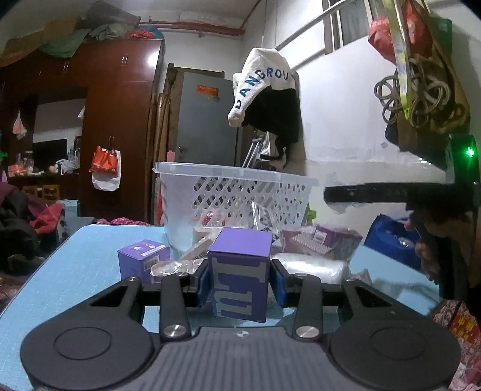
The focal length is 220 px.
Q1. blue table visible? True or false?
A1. true

